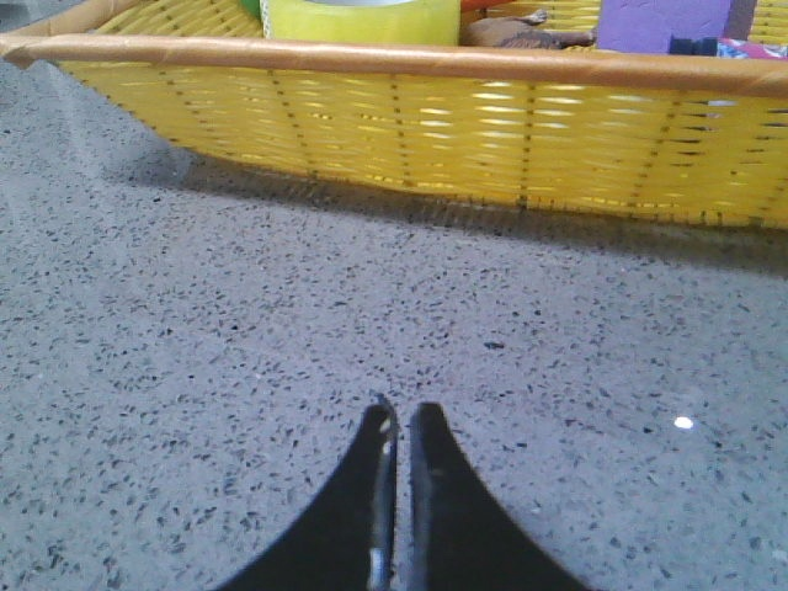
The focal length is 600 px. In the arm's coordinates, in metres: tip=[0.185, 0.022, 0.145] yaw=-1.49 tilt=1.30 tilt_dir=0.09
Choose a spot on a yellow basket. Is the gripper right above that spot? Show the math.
Yellow basket: at (406, 123)
Where the gripper would land: (411, 554)
Error right in the image ≈ 0.006 m
Error up in the image ≈ 0.133 m
Image right, in the arm's axes = (cos(yaw), sin(yaw)) = (cos(-1.49), sin(-1.49)) = (0.081, -0.997)
Image up, in the arm's axes = (-sin(yaw), cos(yaw)) = (0.997, 0.081)
Move = error right × image right + error up × image up = 0.006 × (0.081, -0.997) + 0.133 × (0.997, 0.081) = (0.133, 0.005) m
New position = tip + move = (0.185, 0.022) + (0.133, 0.005) = (0.318, 0.027) m
Length of the move = √(0.133² + 0.005²) = 0.133 m
Lined up (within 0.02 m)? 0.133 ≥ 0.02, so no
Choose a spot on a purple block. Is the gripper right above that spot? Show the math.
Purple block: at (664, 21)
Where the gripper would land: (411, 554)
Error right in the image ≈ 0.136 m
Error up in the image ≈ 0.238 m
Image right, in the arm's axes = (cos(yaw), sin(yaw)) = (cos(-1.49), sin(-1.49)) = (0.081, -0.997)
Image up, in the arm's axes = (-sin(yaw), cos(yaw)) = (0.997, 0.081)
Move = error right × image right + error up × image up = 0.136 × (0.081, -0.997) + 0.238 × (0.997, 0.081) = (0.248, -0.116) m
New position = tip + move = (0.185, 0.022) + (0.248, -0.116) = (0.433, -0.094) m
Length of the move = √(0.248² + (-0.116)²) = 0.274 m
Lined up (within 0.02 m)? 0.274 ≥ 0.02, so no
